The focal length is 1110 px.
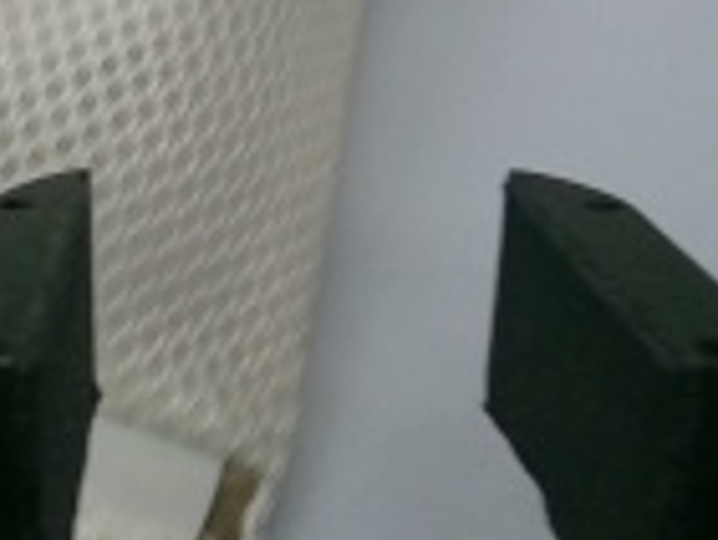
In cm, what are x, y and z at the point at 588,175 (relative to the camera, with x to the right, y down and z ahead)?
(3.7, -1.6, 19.1)

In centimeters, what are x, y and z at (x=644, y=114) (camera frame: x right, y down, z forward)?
(4.9, -2.8, 20.1)

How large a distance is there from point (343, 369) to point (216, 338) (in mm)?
34

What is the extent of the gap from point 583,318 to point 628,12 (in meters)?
0.15

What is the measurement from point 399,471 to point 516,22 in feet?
0.33

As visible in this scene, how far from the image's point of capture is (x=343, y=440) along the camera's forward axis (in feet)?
0.52

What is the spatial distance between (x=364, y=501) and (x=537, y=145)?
75mm

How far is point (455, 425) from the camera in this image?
16.0 cm

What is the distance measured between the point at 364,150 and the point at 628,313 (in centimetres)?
11.6

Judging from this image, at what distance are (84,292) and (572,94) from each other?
0.445ft

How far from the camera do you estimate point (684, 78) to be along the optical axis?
0.21 m

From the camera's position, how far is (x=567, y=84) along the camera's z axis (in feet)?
0.68

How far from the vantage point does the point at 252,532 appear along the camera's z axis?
0.14 m

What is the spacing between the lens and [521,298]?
0.318 feet

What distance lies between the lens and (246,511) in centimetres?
13.4

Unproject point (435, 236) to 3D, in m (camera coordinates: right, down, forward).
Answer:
(0.012, -0.006, 0.182)

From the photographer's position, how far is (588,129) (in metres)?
0.20

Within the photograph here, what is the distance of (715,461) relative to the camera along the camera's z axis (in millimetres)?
76
